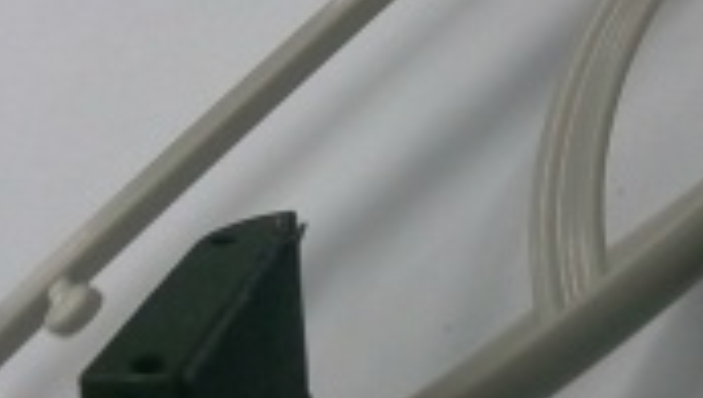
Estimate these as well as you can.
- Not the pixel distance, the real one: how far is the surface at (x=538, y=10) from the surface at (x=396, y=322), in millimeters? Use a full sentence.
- Measured point to point, the surface at (x=538, y=10) and the surface at (x=396, y=322) are 78 millimeters apart.
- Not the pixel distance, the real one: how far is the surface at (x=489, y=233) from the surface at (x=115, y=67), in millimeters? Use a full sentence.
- Measured point to point, the surface at (x=489, y=233) and the surface at (x=115, y=67) are 133 millimeters apart.
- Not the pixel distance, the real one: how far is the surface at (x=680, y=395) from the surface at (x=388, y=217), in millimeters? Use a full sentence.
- Measured point to point, the surface at (x=680, y=395) and the surface at (x=388, y=217) are 71 millimeters apart.
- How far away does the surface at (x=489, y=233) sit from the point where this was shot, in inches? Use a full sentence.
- In camera coordinates, the surface at (x=489, y=233) has a depth of 6.7 inches.
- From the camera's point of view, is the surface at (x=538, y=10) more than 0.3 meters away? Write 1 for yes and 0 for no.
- 0
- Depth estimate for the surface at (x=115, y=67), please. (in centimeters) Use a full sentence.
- From the lens, the surface at (x=115, y=67) is about 25.6 centimeters away.
